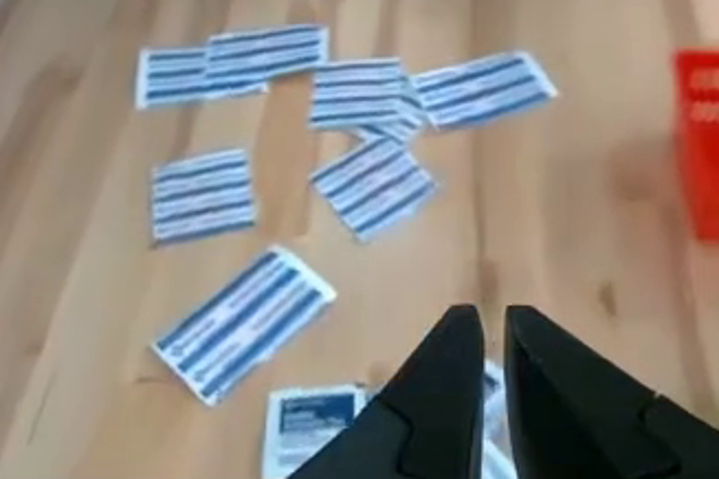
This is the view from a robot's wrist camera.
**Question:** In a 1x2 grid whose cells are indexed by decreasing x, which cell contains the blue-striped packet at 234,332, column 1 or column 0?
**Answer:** Column 1.

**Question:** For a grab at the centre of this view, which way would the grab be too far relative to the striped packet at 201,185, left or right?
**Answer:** Right.

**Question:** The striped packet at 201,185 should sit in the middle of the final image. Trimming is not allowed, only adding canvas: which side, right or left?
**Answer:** Left.

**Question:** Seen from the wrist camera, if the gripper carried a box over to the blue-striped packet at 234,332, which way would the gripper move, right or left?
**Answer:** Left.

